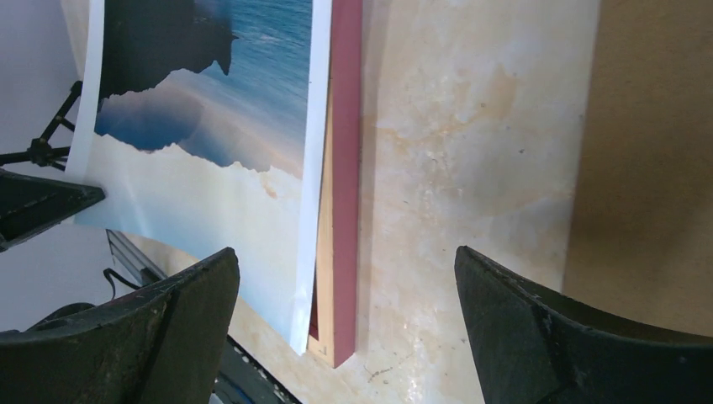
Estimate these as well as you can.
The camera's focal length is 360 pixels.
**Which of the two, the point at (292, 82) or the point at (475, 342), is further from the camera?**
the point at (292, 82)

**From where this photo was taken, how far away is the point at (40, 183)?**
319mm

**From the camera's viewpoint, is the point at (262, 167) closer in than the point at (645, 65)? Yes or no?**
no

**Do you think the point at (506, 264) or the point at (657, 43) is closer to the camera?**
the point at (657, 43)

